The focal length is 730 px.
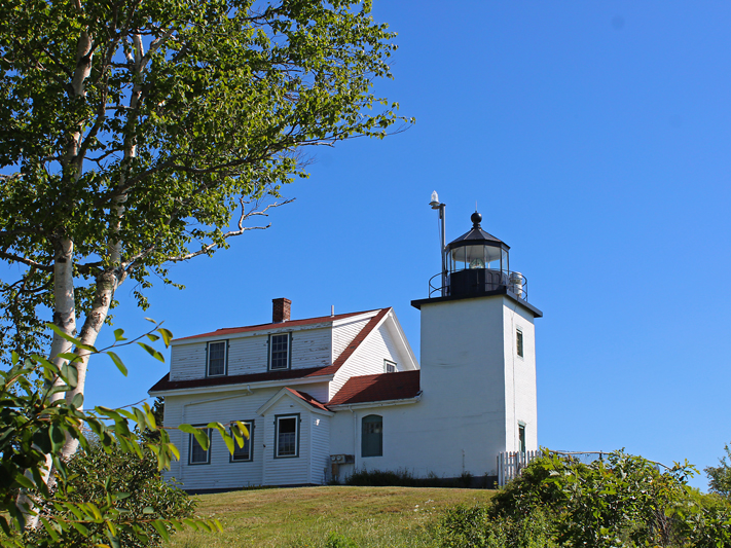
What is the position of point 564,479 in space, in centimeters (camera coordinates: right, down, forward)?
(165, 170, 608)

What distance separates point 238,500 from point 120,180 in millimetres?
10593

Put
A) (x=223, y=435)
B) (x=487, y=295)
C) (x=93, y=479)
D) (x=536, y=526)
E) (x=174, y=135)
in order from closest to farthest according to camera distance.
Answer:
(x=223, y=435) → (x=93, y=479) → (x=536, y=526) → (x=174, y=135) → (x=487, y=295)

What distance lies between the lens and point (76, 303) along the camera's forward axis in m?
15.1

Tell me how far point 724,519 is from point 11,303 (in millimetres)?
13419

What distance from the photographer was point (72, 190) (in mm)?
11256

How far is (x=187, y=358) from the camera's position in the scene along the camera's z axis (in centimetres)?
2967

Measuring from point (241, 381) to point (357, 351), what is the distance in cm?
461

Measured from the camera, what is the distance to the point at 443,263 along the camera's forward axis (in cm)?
2615

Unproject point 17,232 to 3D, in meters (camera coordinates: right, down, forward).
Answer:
(-5.45, -0.64, 11.43)

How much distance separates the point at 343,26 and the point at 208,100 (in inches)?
138

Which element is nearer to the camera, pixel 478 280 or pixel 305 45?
pixel 305 45

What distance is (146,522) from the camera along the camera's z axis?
10.2ft

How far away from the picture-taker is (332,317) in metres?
29.3

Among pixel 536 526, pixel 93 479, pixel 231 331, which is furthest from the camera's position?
pixel 231 331

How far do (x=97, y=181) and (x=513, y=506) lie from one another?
8911mm

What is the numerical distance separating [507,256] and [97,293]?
16.9m

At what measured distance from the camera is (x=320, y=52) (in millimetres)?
14079

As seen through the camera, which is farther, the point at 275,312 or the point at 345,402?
the point at 275,312

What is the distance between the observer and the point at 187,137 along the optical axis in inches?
490

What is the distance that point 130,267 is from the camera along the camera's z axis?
13110mm

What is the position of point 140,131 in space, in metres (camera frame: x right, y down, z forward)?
(-3.70, -2.35, 11.99)

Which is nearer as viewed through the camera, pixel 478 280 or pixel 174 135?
pixel 174 135
